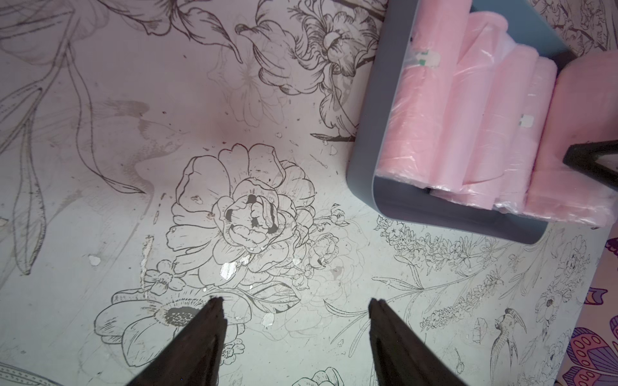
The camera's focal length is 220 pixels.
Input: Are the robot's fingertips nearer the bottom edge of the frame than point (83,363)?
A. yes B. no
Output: B
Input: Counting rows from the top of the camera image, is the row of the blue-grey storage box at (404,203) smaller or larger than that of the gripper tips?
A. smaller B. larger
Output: A
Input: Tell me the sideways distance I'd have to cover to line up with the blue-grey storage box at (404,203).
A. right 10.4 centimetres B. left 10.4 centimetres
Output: A
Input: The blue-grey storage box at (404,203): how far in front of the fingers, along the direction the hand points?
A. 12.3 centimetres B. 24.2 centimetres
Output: A
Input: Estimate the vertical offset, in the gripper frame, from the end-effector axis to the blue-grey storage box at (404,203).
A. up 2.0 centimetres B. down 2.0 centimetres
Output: B
